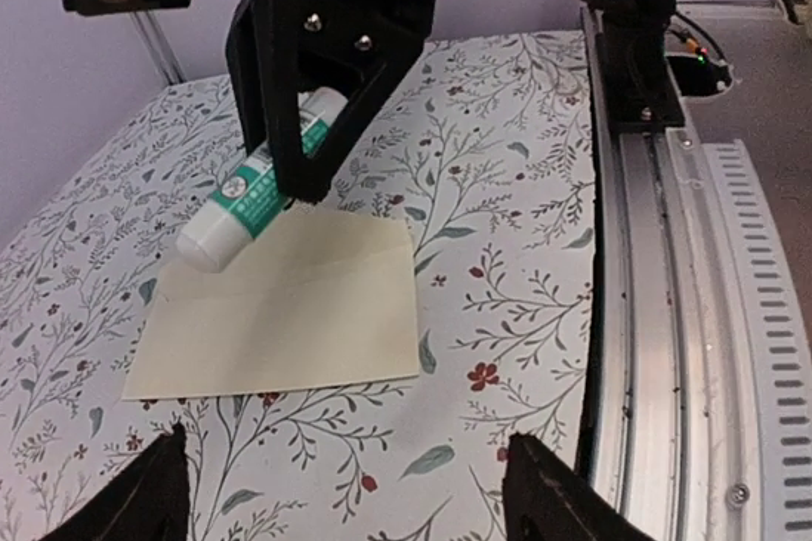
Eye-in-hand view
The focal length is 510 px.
Q: lateral offset of the cream envelope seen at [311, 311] from the end effector's fingertips. Answer: left by 2.4 centimeters
Would the gripper still be short of the glue stick after advancing 5 centimeters in the direction it points? Answer: yes
lateral delta fingertips to the glue stick Answer: left by 3.7 centimeters
What's the forward offset of the cream envelope from the fingertips along the tool axis? Answer: 21.4 centimeters
In the image, to point at the glue stick, up or down for the end effector? Answer: up
